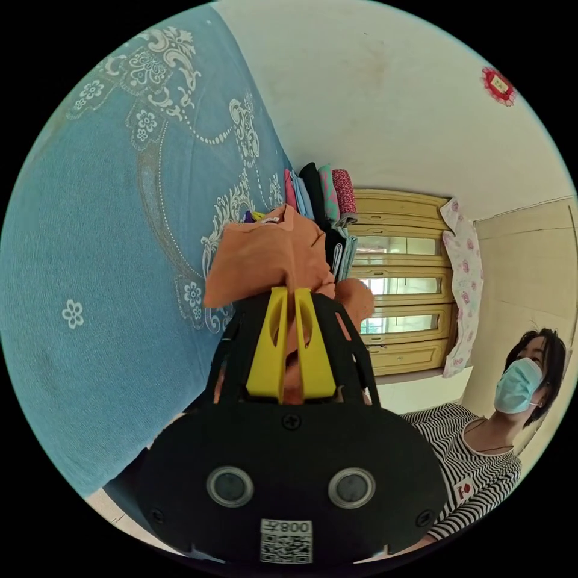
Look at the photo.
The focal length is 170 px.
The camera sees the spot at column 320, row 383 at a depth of 6.5 cm.
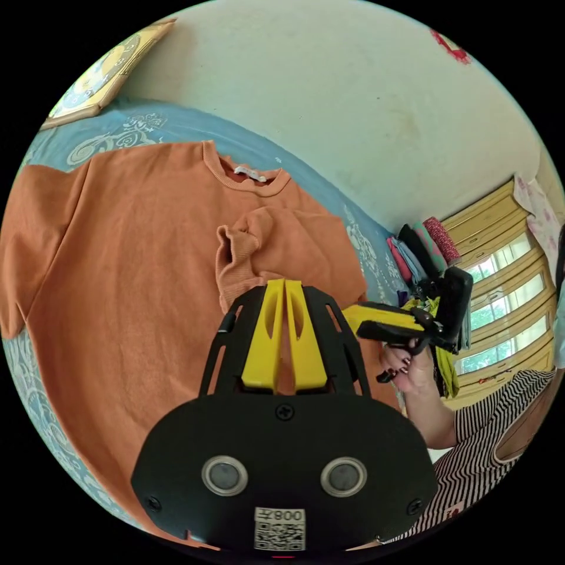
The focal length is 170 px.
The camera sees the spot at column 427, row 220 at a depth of 89.5 cm.
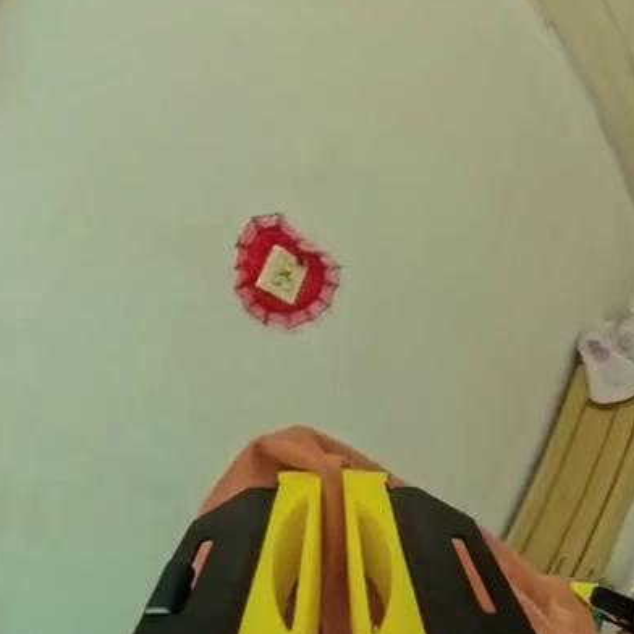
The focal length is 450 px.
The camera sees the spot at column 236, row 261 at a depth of 109.3 cm.
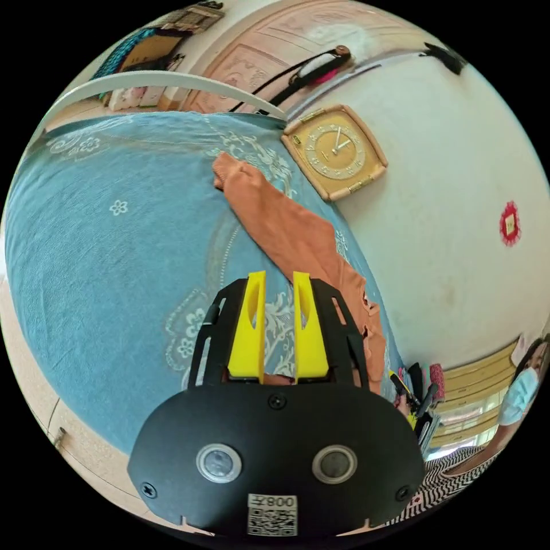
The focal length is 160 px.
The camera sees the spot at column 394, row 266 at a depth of 88.5 cm.
